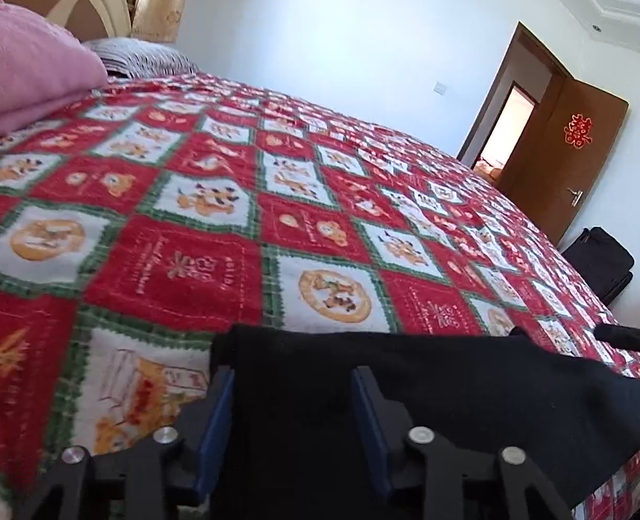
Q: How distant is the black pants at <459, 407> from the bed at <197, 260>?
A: 16.8 centimeters.
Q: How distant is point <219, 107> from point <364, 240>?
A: 44.1 centimeters.
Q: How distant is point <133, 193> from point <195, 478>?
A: 20.1 centimeters.
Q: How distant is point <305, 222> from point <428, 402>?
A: 16.6 centimeters.
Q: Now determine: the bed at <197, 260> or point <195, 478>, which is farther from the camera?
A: The bed at <197, 260>.
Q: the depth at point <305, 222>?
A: 25.8 centimeters.
